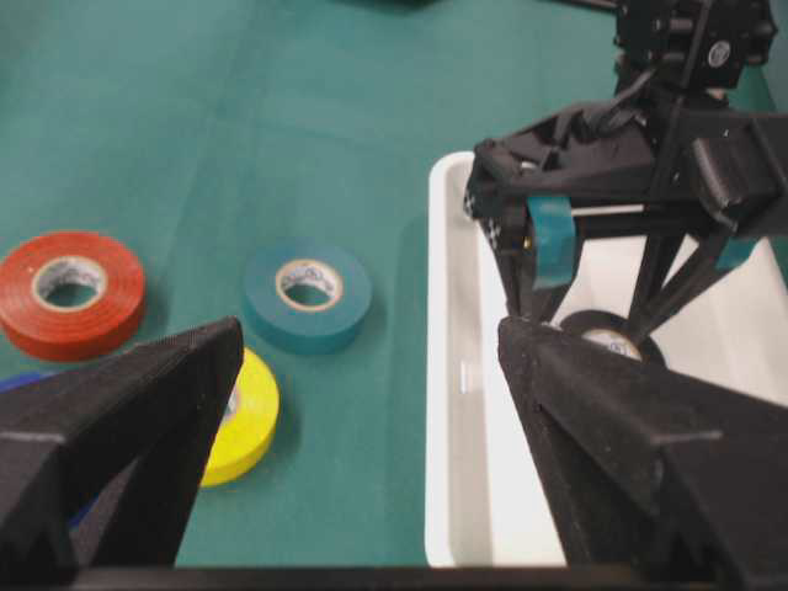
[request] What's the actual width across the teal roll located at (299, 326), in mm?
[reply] 68
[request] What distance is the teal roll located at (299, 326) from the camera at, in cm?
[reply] 41.9
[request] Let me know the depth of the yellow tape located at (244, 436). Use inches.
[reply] 14.7
